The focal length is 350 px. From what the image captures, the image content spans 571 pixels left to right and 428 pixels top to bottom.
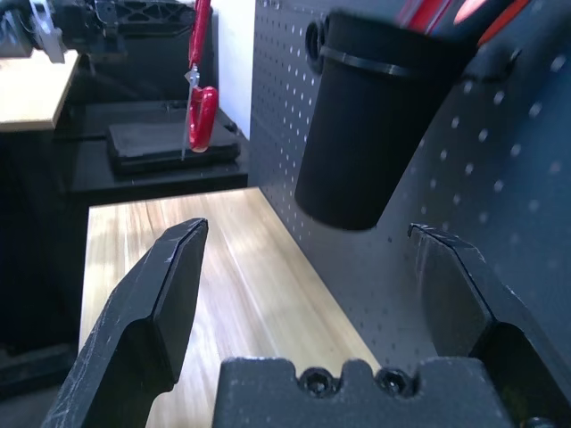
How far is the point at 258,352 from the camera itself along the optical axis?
0.376m

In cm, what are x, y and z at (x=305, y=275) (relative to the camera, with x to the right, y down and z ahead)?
(3.4, 8.7, 48.4)

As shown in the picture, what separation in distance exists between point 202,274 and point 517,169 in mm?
369

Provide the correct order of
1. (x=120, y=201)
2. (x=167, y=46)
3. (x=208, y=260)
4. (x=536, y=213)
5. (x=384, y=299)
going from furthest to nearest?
(x=167, y=46)
(x=120, y=201)
(x=208, y=260)
(x=384, y=299)
(x=536, y=213)

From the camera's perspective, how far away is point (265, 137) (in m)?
0.610

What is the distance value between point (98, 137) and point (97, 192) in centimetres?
33.8

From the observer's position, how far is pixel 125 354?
0.257ft

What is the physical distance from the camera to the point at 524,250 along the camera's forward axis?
0.215 m

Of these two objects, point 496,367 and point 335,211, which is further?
point 335,211

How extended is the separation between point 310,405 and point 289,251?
1.542ft

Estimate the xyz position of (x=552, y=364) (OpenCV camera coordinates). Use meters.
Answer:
(0.052, 0.030, 0.068)

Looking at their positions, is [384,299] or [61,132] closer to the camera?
[384,299]

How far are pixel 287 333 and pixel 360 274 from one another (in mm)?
106

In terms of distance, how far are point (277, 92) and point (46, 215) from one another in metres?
0.465

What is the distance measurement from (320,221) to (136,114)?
1234 millimetres

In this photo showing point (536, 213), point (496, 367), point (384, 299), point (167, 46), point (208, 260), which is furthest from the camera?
point (167, 46)

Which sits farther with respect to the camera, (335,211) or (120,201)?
(120,201)

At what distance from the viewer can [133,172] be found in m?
0.883

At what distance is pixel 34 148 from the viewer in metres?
0.570

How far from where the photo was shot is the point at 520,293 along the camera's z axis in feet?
0.722

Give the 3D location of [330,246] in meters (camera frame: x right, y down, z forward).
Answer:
(0.062, 0.044, 0.442)

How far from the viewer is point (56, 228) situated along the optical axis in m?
0.650

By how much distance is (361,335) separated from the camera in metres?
0.400
